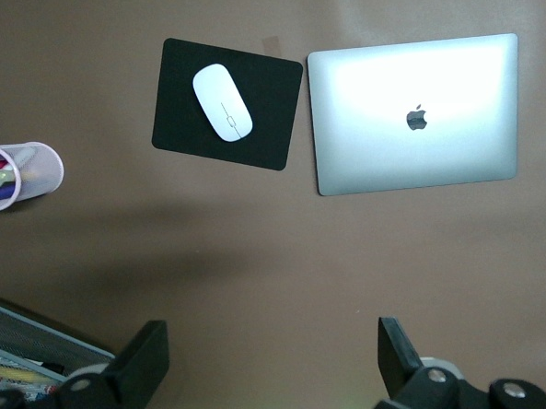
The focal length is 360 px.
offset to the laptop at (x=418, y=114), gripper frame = 7.4 inches to the right, 5.7 inches up and 14.8 inches forward
